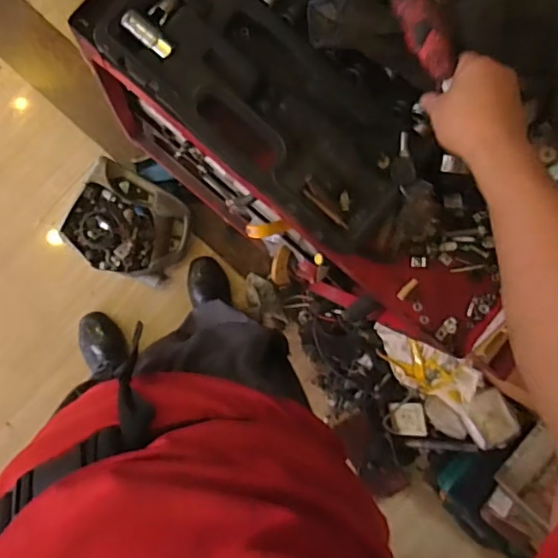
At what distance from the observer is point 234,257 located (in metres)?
1.440

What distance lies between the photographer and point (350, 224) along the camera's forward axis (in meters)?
0.617

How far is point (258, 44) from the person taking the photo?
0.594m

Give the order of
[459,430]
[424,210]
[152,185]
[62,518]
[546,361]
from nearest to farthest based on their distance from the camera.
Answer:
1. [62,518]
2. [546,361]
3. [424,210]
4. [152,185]
5. [459,430]

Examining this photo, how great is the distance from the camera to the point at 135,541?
317 mm

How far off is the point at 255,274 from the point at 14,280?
0.643 m

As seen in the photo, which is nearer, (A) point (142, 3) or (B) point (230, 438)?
(B) point (230, 438)

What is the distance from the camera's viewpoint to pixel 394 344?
1.364 m

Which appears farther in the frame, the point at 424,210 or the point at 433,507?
the point at 433,507

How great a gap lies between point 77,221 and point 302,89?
858 millimetres

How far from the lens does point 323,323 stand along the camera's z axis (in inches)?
56.09

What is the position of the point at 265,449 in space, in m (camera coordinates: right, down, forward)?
(-0.012, 0.122, 0.406)

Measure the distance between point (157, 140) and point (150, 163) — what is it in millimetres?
122

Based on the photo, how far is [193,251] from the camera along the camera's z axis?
1.389 metres

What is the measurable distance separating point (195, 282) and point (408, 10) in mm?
1008

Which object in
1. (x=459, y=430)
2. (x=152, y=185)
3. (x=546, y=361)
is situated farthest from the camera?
(x=459, y=430)

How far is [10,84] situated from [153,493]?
1.314 meters

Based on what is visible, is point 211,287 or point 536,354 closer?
point 536,354

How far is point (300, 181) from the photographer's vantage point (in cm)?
60.7

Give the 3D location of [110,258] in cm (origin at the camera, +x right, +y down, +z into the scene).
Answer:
(-42.1, -5.4, 128.9)

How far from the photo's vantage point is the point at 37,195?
134.2 cm

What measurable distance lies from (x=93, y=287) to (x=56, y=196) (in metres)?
0.264

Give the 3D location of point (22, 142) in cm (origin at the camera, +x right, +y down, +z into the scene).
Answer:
(-69.0, -36.6, 132.9)
